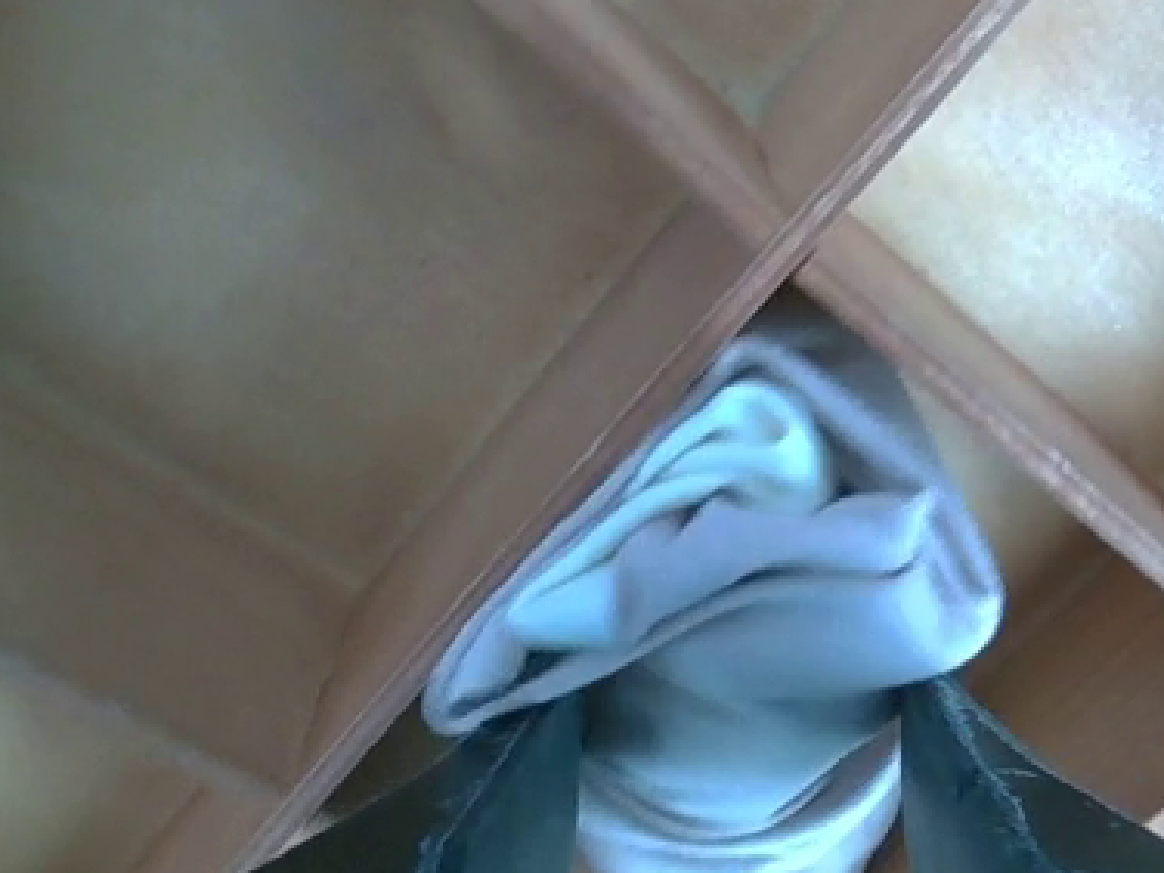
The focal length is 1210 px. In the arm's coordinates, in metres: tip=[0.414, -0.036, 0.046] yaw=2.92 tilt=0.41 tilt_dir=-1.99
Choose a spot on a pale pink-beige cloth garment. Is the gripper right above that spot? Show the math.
Pale pink-beige cloth garment: pixel (778, 564)
Going straight down, the gripper lands at: (735, 689)
Offset right in the picture: about 0.004 m
Offset up in the picture: about 0.024 m
Picture right, in the arm's axes = (cos(yaw), sin(yaw)) = (cos(2.92), sin(2.92)) = (-0.976, 0.220)
Picture up, in the arm's axes = (-sin(yaw), cos(yaw)) = (-0.220, -0.976)
Move = offset right * picture right + offset up * picture up = 0.004 * (-0.976, 0.220) + 0.024 * (-0.220, -0.976) = (-0.009, -0.023) m
Goal = tip + move = (0.414, -0.036) + (-0.009, -0.023) = (0.405, -0.059) m
Distance to move = sqrt((-0.009)^2 + (-0.023)^2) = 0.025 m
Lined up (within 0.02 m)? 0.025 >= 0.02, so no
